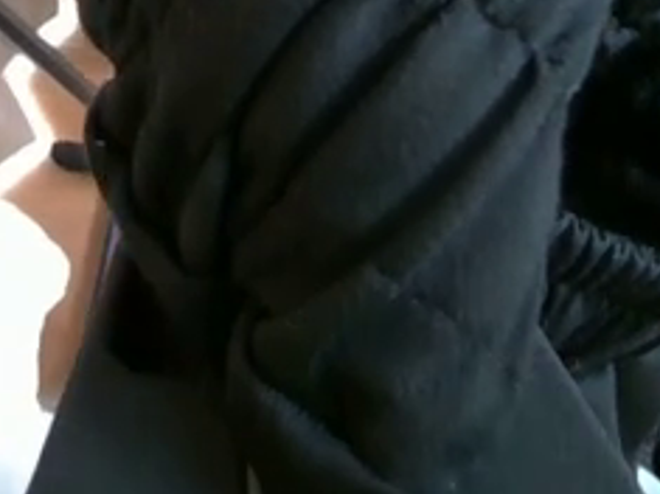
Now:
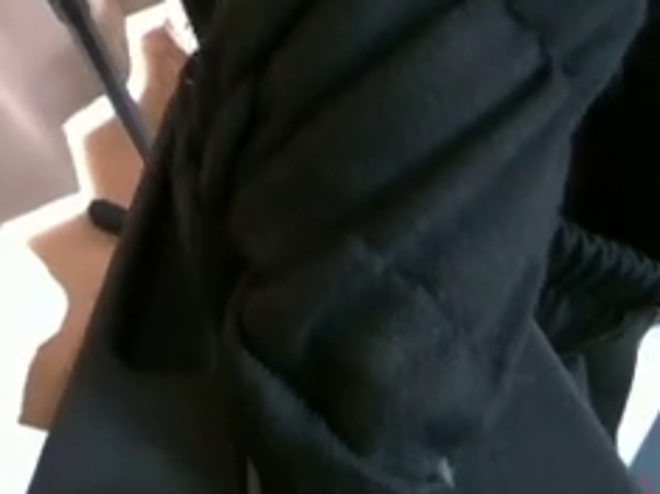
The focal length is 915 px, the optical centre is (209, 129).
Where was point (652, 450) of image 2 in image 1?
out of view
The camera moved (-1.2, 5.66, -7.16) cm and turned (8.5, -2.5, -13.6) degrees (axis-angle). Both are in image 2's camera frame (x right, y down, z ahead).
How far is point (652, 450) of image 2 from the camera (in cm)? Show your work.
Same point in image 1: out of view, so can't triangulate
Estimated depth ≈ 94.4 cm
